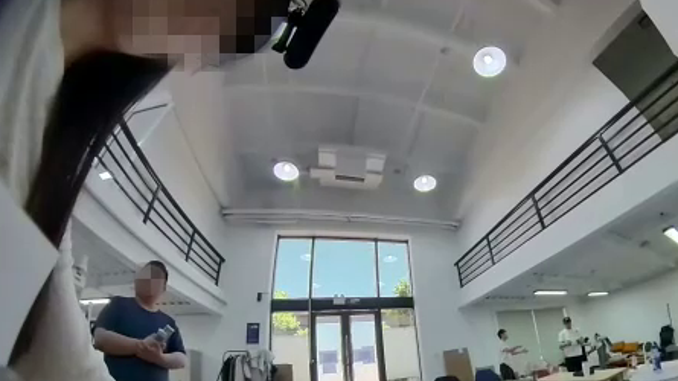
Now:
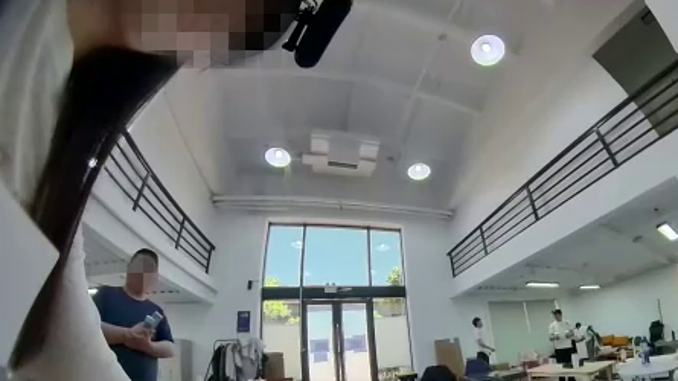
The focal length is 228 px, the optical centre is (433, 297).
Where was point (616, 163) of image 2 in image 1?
[620, 169]
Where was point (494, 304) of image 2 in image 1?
[502, 313]
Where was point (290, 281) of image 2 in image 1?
[299, 293]
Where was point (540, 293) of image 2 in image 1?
[548, 301]
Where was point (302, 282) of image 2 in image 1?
[311, 294]
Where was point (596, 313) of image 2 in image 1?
[605, 319]
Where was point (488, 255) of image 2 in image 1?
[495, 264]
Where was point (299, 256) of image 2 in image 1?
[308, 269]
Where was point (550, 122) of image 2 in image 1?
[553, 131]
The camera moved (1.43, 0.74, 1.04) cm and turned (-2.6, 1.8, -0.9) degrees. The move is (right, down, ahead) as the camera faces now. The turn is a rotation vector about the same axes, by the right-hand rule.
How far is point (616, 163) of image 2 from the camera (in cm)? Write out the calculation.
In image 1: (620, 169)
Lens distortion: too large to triangulate
Estimated depth ~ 219.7 cm
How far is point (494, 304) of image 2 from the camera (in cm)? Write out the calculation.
In image 1: (502, 313)
Lens distortion: small
Corrected for the turn = (502, 313) rotated by (2.6, -1.8, 0.9) degrees = (494, 304)
Parallax in x = 494 - 494 = 0 px, too small to triangulate
Estimated depth ~ 592.7 cm
